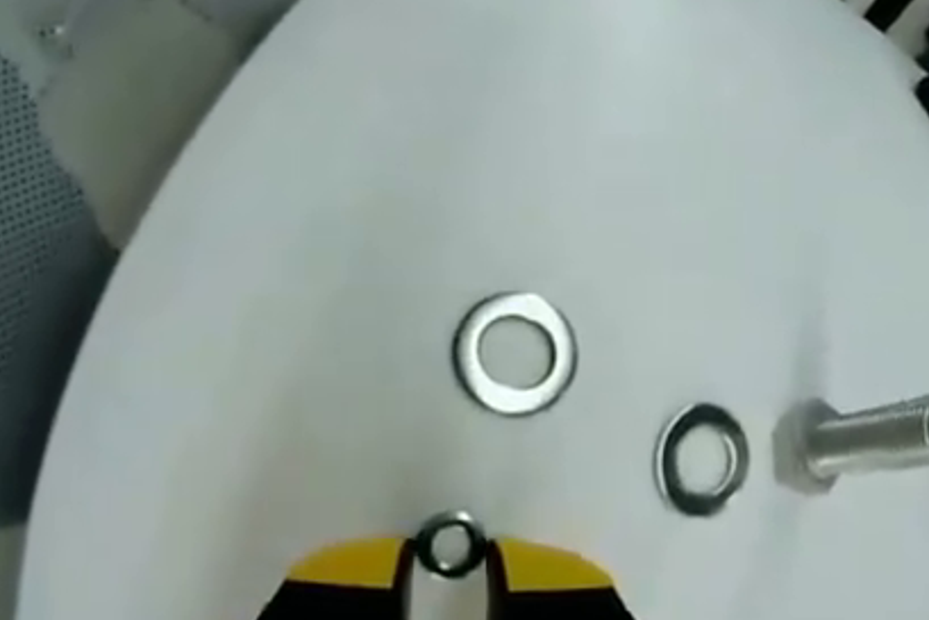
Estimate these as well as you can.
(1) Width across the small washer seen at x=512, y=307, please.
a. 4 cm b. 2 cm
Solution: a
